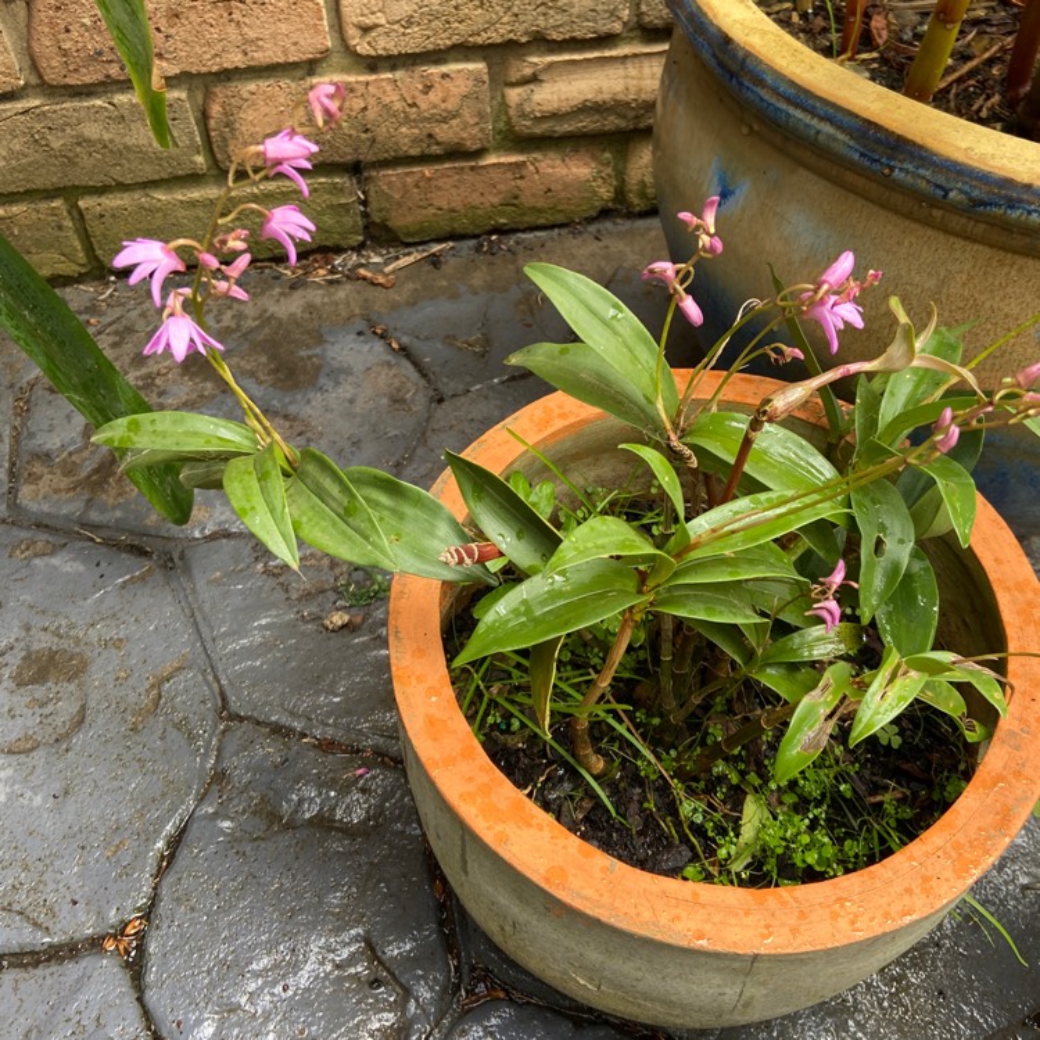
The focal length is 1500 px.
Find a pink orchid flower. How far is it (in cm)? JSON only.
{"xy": [836, 301], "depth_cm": 66.3}
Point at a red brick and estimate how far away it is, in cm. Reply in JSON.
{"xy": [198, 211], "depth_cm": 128.6}
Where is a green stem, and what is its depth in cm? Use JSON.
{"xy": [596, 694], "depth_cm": 75.2}
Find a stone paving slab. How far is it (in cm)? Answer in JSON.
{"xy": [293, 644], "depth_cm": 105.3}
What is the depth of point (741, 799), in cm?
84.9
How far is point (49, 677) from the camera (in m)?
1.03
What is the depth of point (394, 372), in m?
1.23
